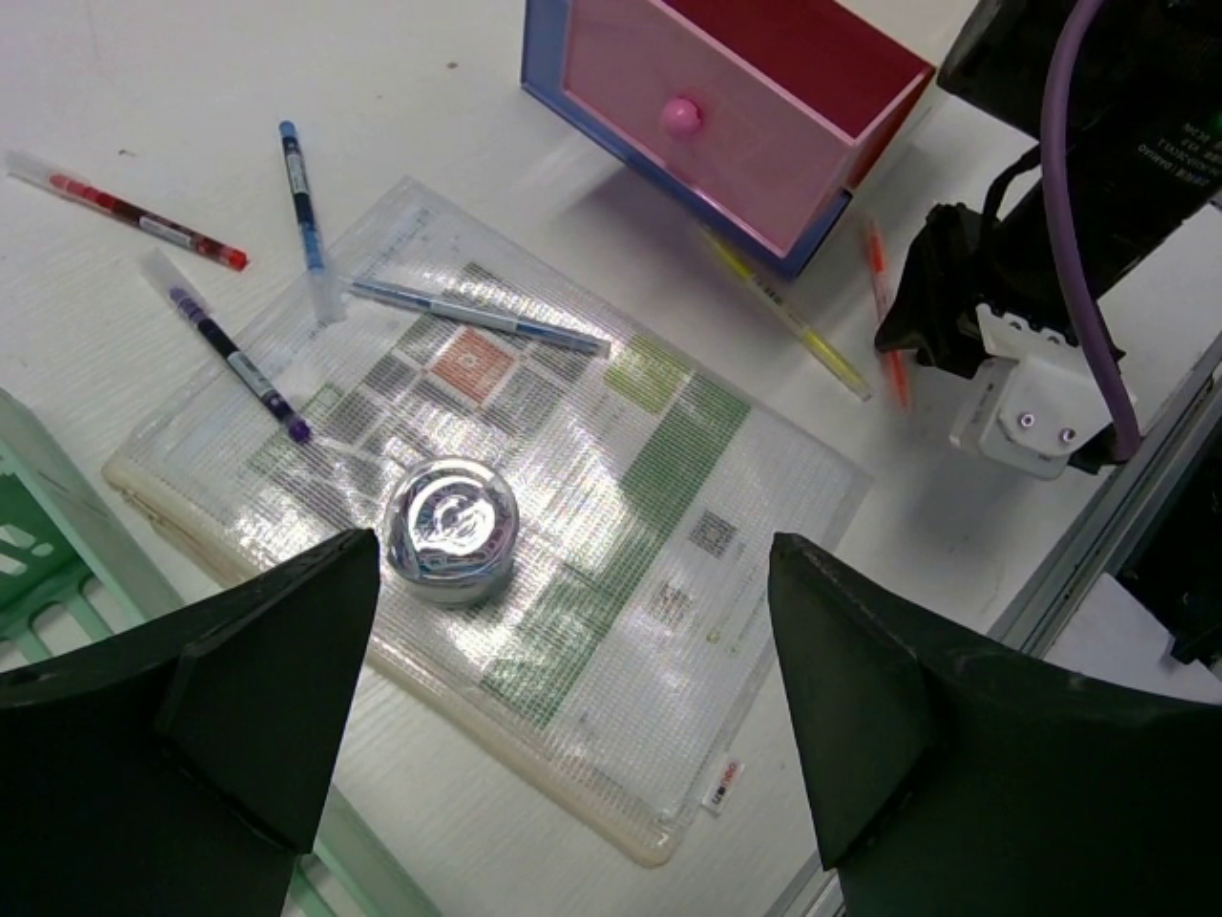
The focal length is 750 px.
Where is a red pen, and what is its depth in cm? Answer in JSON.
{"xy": [875, 253], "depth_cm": 48.8}
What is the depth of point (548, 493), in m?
0.39
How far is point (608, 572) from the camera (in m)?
0.38
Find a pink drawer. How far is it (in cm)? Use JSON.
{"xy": [749, 144], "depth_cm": 33.5}
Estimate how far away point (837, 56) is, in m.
0.35
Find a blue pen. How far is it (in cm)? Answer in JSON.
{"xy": [388, 295], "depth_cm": 41.6}
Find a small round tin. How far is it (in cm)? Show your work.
Position in the image: (451, 514)
Opposite edges: (451, 457), (451, 604)
Apparent size = 604 - 457 = 147 px
Actual size ≈ 6.8 cm
Depth = focal length · actual size / apparent size = 750 · 6.8 / 147 = 34.7 cm
